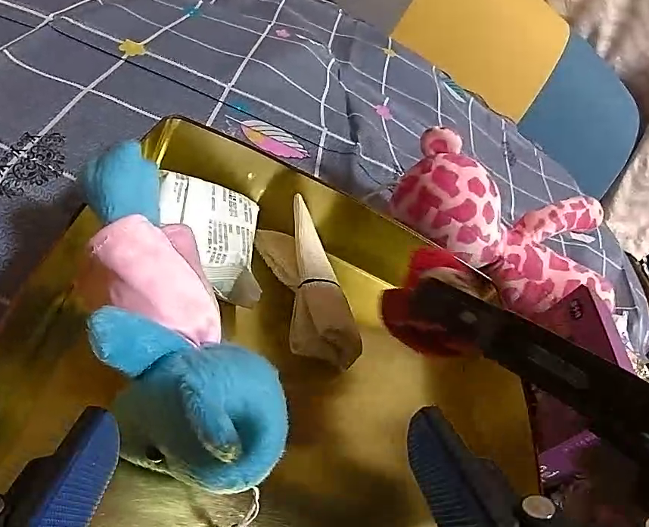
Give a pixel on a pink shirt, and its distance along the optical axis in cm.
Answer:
[153, 284], 16.4 cm

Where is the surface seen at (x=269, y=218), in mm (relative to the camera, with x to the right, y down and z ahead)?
(-38, -31, 320)

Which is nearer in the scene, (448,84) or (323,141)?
(323,141)

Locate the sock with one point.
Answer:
(417, 341)

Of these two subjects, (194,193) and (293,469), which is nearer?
(293,469)

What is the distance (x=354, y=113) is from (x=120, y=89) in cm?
28.8

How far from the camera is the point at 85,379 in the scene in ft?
0.620

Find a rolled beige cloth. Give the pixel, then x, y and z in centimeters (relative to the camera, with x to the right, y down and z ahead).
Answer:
[316, 300], at (-0.4, 2.0, 25.7)

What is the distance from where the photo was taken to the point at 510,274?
0.352m

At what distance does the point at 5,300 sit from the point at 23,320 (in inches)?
2.00

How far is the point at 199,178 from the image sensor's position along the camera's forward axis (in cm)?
30.1

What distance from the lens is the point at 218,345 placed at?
16.8cm

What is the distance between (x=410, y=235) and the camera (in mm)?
332

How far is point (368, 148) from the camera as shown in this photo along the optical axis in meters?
0.489

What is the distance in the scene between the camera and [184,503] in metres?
0.176

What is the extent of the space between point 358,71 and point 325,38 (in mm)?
102

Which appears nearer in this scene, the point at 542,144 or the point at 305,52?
the point at 305,52

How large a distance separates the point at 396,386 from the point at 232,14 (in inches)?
21.92

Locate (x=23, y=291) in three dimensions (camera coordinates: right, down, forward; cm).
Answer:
(-11.0, 1.0, 14.5)

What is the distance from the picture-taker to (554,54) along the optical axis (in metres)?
0.959

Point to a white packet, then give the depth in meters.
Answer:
[214,224], 0.258 meters
